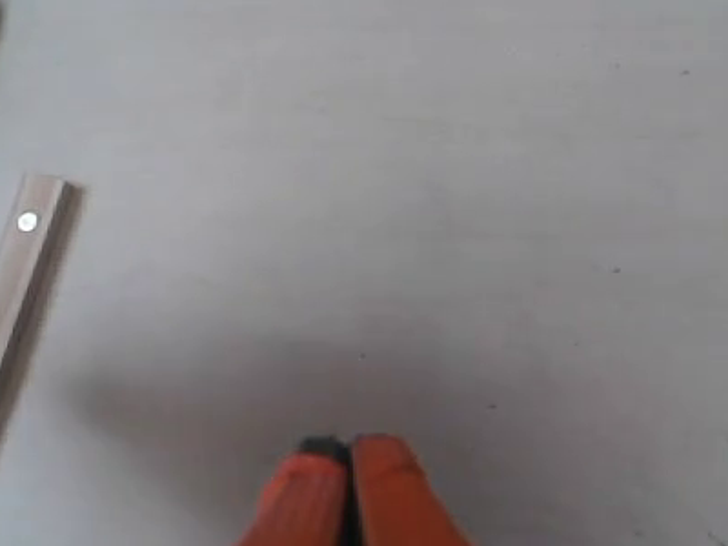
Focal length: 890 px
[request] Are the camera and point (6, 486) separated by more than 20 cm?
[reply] Yep
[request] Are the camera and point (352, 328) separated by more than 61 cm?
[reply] Nope
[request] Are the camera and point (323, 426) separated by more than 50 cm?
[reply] Nope
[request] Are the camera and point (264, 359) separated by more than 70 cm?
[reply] Nope
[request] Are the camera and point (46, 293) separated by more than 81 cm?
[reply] Nope
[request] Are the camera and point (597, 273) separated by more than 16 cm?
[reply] Yep
